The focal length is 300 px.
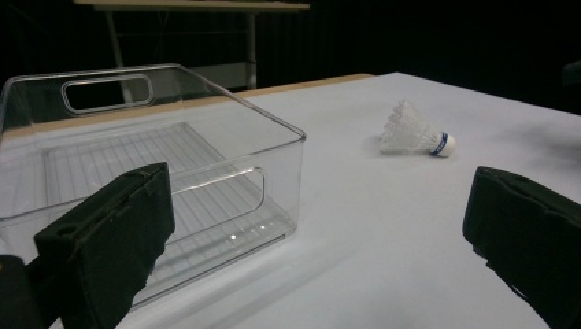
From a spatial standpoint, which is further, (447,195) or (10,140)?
(447,195)

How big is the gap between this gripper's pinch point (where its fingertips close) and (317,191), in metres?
0.161

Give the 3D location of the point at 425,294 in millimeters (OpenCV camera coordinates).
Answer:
(83, 80, 183)

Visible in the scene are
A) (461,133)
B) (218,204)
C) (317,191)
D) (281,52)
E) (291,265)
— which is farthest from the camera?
(281,52)

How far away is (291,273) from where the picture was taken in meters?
0.192

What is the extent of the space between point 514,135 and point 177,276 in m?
0.461

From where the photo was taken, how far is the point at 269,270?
19.3cm

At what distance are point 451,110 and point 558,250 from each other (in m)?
0.494

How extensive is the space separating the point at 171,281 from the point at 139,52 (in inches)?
67.50

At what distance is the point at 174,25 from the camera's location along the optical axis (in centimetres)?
158.6

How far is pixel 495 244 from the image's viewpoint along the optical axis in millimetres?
78

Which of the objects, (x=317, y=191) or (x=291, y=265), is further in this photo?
(x=317, y=191)

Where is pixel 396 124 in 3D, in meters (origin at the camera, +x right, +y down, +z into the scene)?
(0.116, -0.045, 0.325)

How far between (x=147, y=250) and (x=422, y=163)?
12.35 inches

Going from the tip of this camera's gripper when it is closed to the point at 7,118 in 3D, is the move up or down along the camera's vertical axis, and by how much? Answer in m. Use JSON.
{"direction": "up", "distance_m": 0.041}

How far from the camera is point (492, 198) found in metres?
0.078

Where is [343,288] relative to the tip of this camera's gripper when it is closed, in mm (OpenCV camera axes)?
(23, 69, 70)

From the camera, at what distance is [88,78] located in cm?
31.1

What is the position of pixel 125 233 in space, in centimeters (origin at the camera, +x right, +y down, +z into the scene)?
(-3.8, 1.6, 6.8)

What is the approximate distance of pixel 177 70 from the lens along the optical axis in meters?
0.355

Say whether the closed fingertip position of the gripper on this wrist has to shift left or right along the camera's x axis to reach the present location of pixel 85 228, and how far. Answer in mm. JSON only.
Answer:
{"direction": "left", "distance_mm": 50}

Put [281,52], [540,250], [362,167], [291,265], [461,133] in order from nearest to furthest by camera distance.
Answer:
[540,250] → [291,265] → [362,167] → [461,133] → [281,52]

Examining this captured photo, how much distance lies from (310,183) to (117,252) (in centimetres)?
22.6

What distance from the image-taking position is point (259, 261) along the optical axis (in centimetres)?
19.9

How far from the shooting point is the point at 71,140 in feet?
1.110

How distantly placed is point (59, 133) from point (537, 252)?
42.1 centimetres

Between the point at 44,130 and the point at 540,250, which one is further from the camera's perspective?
the point at 44,130
